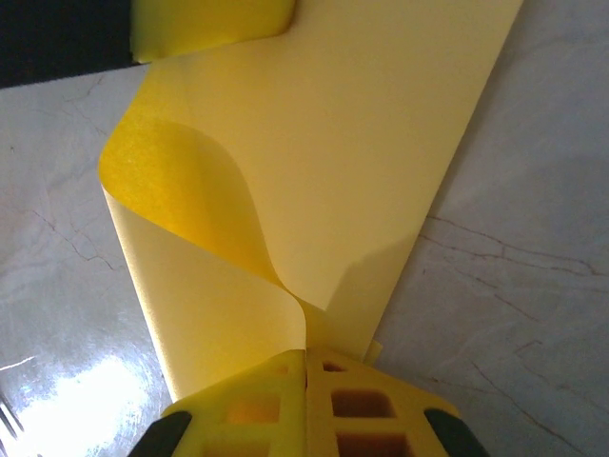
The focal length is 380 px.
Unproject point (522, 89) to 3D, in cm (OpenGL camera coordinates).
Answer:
(3.7, 2.3, -6.2)

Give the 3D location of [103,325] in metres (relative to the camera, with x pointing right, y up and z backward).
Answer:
(-0.084, -0.041, -0.159)

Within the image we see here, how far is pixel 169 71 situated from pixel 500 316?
10.8 centimetres

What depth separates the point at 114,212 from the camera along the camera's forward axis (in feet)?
0.465

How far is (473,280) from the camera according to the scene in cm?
7.1

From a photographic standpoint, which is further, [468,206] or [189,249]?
[189,249]

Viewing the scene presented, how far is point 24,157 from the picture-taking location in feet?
0.603

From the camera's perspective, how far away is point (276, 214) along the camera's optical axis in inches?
3.72

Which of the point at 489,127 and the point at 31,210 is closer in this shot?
the point at 489,127

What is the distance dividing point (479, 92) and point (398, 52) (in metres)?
0.017

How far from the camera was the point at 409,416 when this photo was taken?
0.061m

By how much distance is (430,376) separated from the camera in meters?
0.078

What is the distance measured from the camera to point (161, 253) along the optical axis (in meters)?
0.129

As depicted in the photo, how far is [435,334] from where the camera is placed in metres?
0.076

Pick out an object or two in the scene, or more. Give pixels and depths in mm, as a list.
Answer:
- sheet (314, 163): 86 mm

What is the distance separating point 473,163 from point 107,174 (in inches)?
5.06

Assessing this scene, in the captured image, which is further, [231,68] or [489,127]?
[231,68]

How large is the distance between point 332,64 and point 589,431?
8.3 cm
